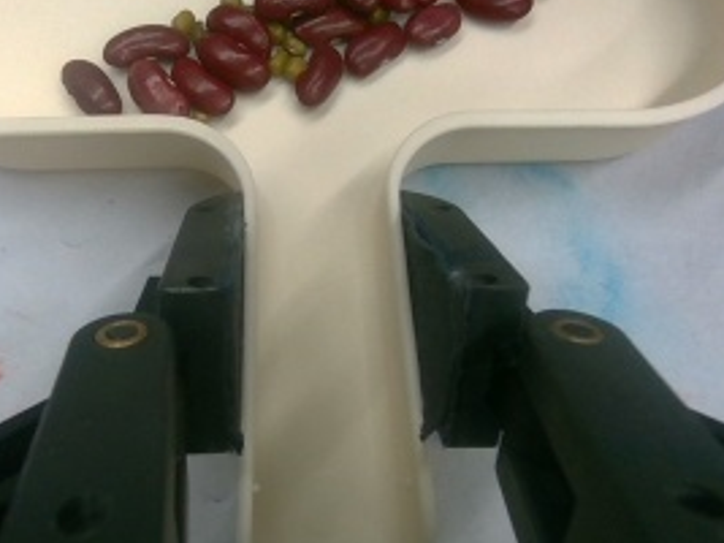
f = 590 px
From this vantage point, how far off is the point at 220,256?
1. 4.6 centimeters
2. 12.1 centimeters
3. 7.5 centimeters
3
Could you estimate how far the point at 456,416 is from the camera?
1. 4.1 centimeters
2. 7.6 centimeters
2
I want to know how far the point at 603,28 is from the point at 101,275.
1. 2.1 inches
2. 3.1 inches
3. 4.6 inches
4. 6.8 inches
3
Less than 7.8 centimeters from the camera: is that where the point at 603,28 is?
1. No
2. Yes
1
